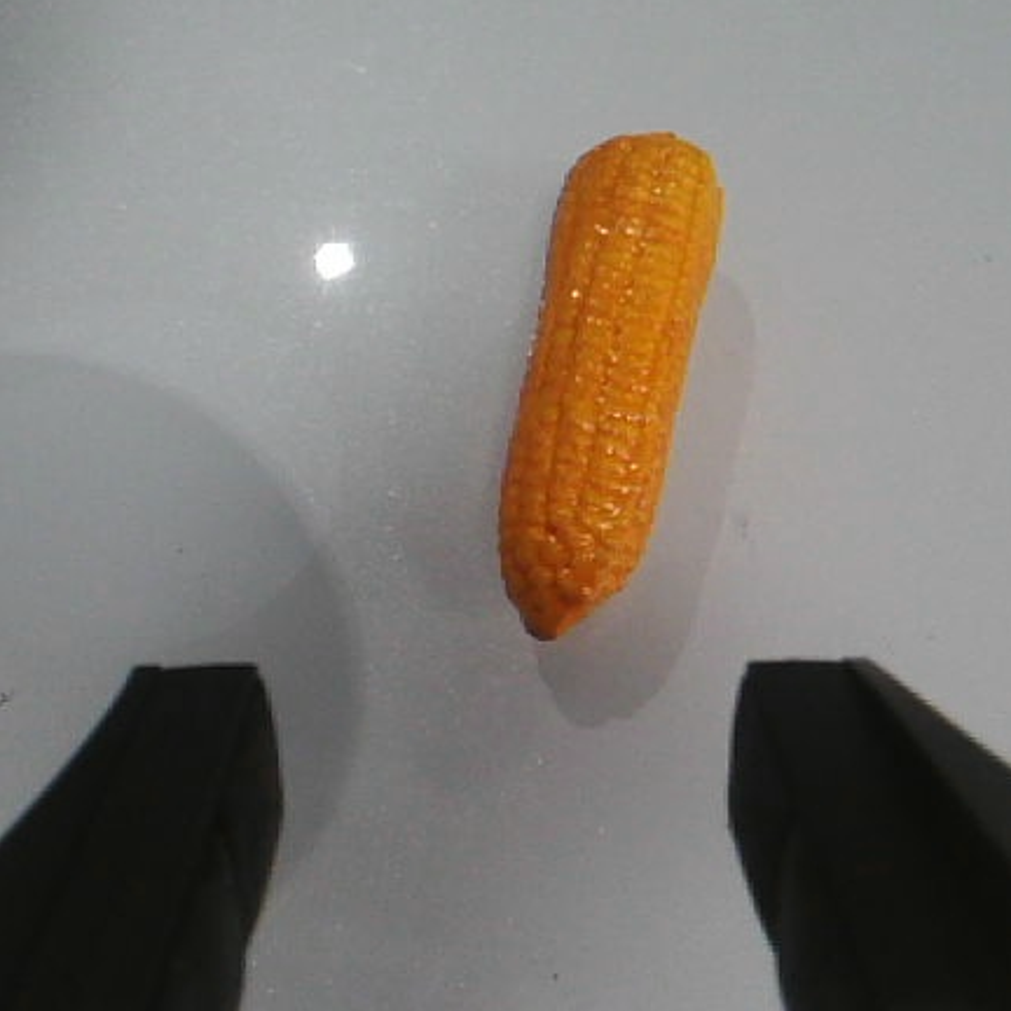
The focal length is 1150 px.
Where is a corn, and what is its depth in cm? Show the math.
Location: (630, 263)
Edges: (556, 636), (655, 133)
Size in the image = √((655 - 556)² + (636 - 133)²) = 513 px
Physical size ≈ 13.2 cm
Depth = focal length × physical size / size in the image = 1150 × 13.2 / 513 = 29.6 cm
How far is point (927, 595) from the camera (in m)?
0.293
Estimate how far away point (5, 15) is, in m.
0.391
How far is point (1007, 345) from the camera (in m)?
0.316
